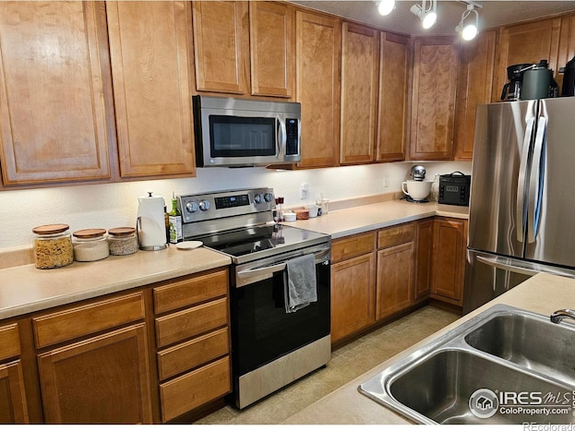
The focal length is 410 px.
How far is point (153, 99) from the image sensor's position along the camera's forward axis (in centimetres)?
217

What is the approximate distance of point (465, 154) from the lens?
12.1ft

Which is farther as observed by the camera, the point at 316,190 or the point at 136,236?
the point at 316,190

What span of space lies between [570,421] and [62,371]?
1818 mm

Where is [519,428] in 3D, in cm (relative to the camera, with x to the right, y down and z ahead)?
(50, 46, 88)

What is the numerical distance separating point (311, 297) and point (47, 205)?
1563 mm

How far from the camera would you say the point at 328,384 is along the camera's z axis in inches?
102

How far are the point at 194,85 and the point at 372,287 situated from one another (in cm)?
193

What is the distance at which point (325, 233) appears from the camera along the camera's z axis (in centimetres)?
267

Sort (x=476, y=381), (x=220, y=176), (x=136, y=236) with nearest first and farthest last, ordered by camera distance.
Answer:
1. (x=476, y=381)
2. (x=136, y=236)
3. (x=220, y=176)

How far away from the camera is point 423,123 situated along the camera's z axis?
3736 millimetres

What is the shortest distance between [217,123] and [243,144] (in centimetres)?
21

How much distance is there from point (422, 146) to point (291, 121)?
5.22ft

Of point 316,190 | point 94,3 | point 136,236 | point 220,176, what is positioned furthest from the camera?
point 316,190

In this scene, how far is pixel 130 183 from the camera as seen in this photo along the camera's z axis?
95.5 inches

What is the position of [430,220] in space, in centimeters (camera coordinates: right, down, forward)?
(124, 4, 355)

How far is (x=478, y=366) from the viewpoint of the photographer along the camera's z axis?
3.88 feet

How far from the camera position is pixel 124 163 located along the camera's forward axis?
2.11 meters

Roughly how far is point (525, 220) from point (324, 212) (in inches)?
57.6

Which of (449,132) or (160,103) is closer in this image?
(160,103)

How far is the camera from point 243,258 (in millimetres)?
2185

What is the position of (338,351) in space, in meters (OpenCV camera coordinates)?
(0.37, 1.00, 3.00)

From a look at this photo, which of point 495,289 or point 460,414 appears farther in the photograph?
point 495,289
